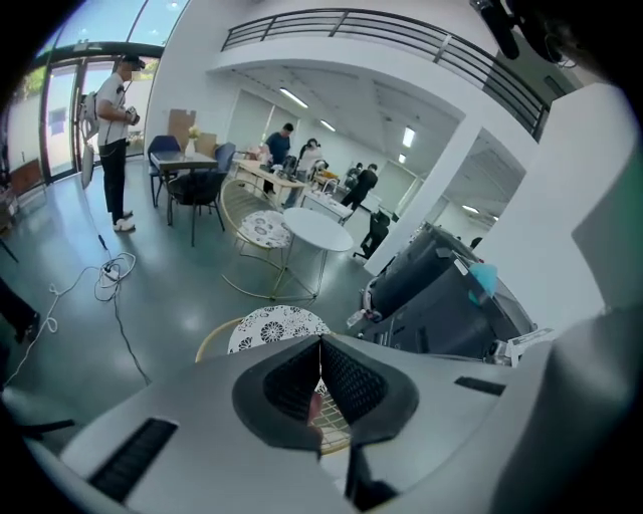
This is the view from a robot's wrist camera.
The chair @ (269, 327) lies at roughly 525 mm from the camera.
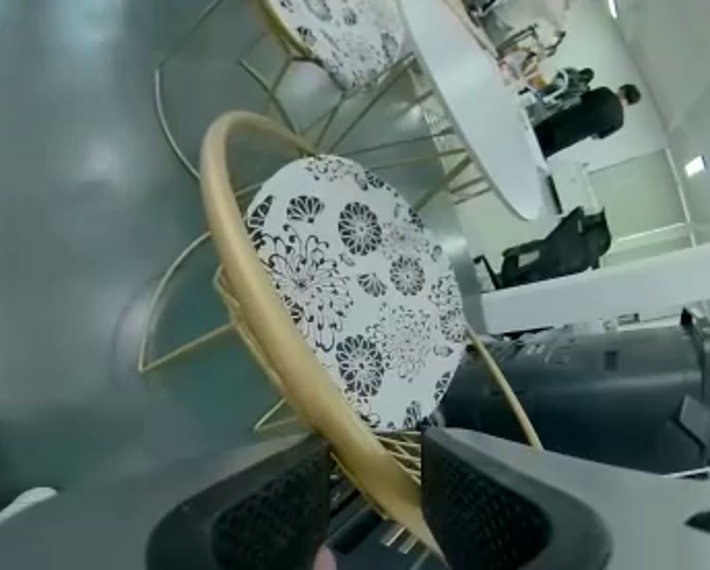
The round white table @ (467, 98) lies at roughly 407 mm from the camera.
